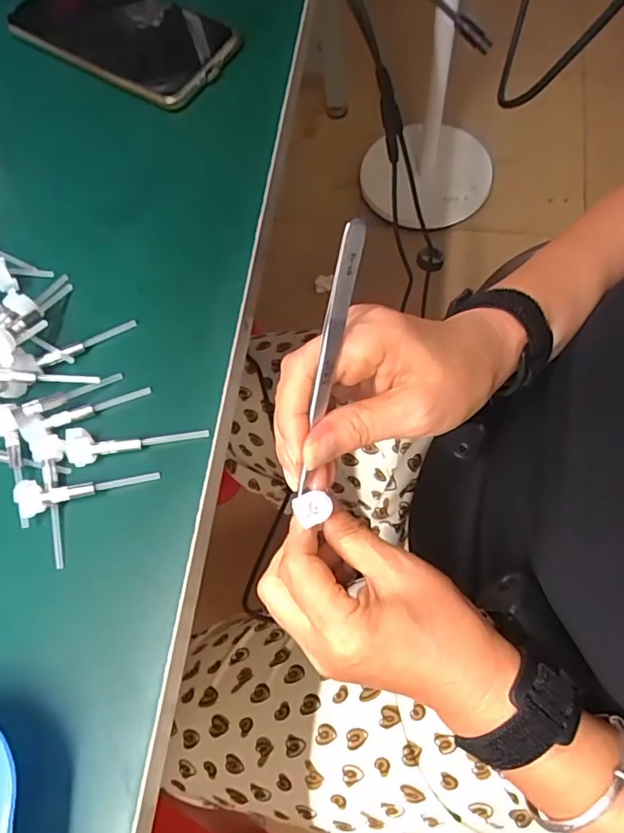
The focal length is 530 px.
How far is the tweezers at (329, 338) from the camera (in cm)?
23.5
